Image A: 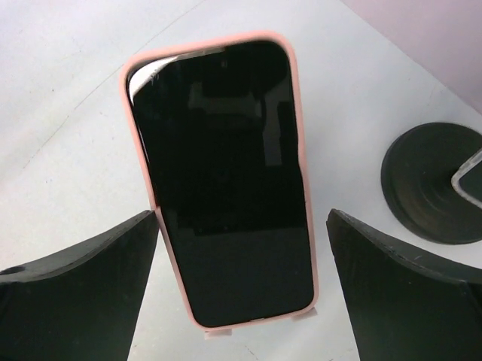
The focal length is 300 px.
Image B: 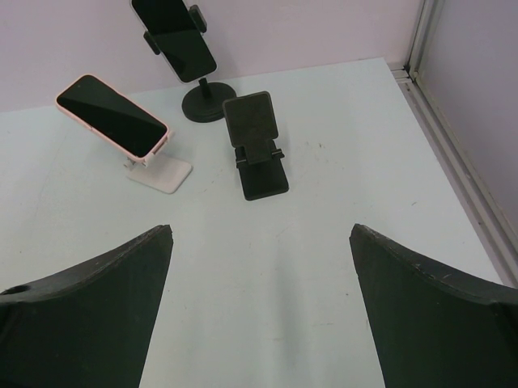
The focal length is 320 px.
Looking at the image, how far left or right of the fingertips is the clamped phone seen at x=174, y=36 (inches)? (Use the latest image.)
The sideways correction needed to align the end effector with the clamped phone seen at x=174, y=36 is 5.2 in to the left.
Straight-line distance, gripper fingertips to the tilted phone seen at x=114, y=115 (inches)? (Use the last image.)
The distance from the fingertips to the tilted phone seen at x=114, y=115 is 15.6 in.
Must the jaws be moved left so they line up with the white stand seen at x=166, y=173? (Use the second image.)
Yes
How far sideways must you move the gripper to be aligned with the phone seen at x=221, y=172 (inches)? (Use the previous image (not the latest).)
The side-to-side move that centers the gripper on the phone seen at x=221, y=172 is 0.4 in to the left.
